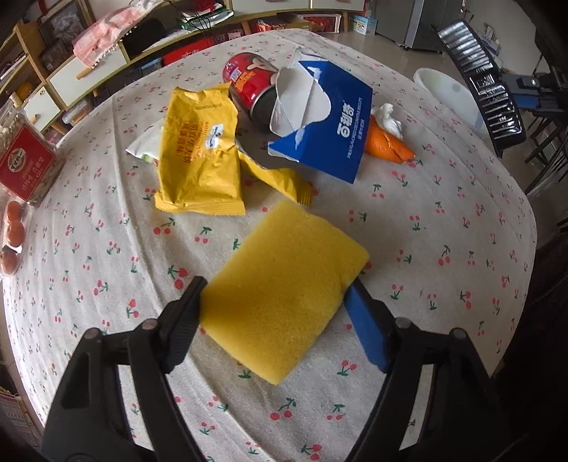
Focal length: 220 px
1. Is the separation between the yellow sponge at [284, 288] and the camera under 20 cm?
yes
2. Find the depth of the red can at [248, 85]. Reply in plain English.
Maybe 15.2 cm.
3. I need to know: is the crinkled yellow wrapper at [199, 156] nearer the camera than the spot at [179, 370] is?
no
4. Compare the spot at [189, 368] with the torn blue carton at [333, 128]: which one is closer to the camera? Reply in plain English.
The spot at [189, 368], I think.
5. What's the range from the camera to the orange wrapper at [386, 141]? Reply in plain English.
Approximately 15.0 cm.
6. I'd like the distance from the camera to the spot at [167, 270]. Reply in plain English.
13.4 cm or so.
